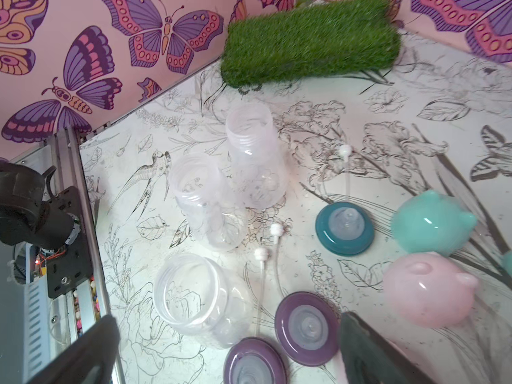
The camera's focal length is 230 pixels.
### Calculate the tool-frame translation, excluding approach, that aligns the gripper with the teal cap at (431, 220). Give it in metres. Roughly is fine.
0.22 metres to the right / 0.04 metres down

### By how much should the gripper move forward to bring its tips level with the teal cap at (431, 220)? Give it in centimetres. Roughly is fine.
15 centimetres

